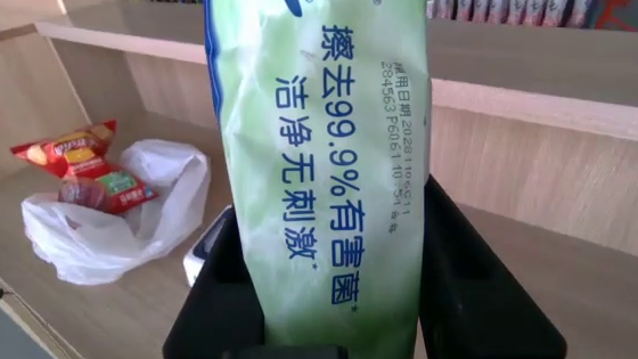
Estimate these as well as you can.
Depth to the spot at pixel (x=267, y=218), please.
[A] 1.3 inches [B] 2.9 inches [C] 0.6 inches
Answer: [B] 2.9 inches
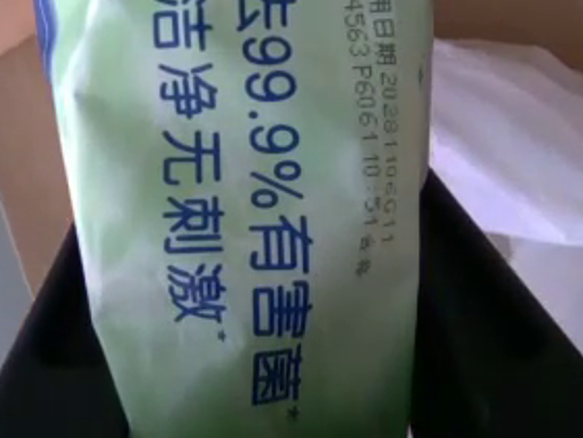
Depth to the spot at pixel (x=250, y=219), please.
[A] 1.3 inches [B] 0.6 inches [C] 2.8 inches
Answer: [C] 2.8 inches
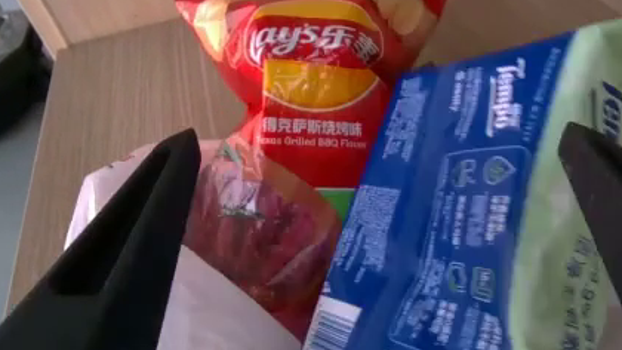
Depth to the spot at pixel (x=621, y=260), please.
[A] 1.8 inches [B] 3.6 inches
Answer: [B] 3.6 inches
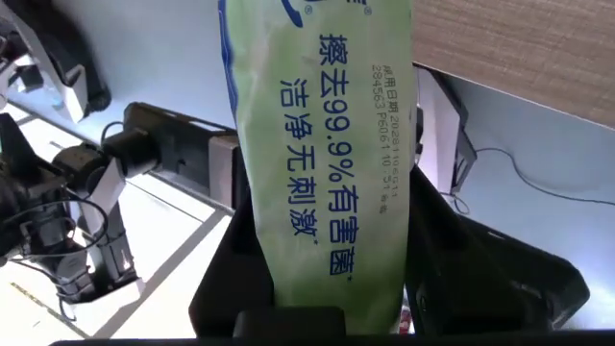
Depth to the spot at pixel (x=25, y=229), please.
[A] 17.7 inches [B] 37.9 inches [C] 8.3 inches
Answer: [A] 17.7 inches
